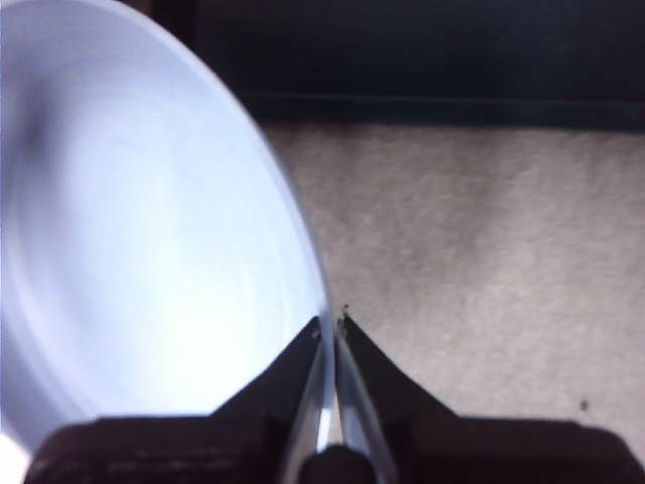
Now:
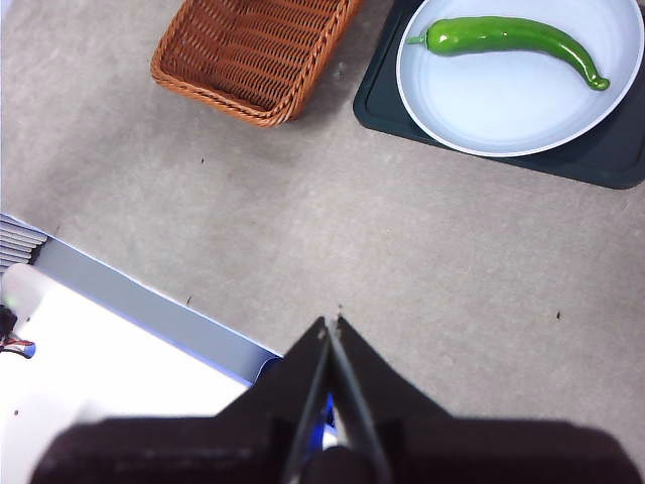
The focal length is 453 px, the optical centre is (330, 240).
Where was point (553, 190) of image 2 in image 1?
[529, 163]
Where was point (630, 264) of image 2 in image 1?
out of view
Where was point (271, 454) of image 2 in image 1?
on the gripper
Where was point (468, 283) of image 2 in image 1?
[416, 361]
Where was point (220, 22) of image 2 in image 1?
out of view
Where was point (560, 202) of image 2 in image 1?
[548, 186]
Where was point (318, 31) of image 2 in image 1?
out of view
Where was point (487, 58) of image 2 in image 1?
out of view
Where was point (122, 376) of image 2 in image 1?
out of view
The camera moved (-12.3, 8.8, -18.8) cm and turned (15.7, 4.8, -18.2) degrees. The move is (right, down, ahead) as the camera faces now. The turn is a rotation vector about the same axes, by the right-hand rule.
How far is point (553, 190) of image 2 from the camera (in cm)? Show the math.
In image 1: (529, 163)
Lens distortion: small
Corrected for the turn = (529, 163) rotated by (-15.7, -4.8, 18.2) degrees = (481, 345)
Disparity in y = 345 − 190 = 155 px
Pixels from centre = 345 − 240 = 105 px
Depth = (focal length × move down − pixels from centre × move ahead) / disparity = (453 × 8.8 − 105 × (-18.8)) / 155 = (3986.4 − (-1974)) / 155 = 5960.4 / 155 = 38.5 cm
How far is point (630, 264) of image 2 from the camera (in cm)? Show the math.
In image 1: out of view, so can't triangulate
Depth ≈ 35.2 cm
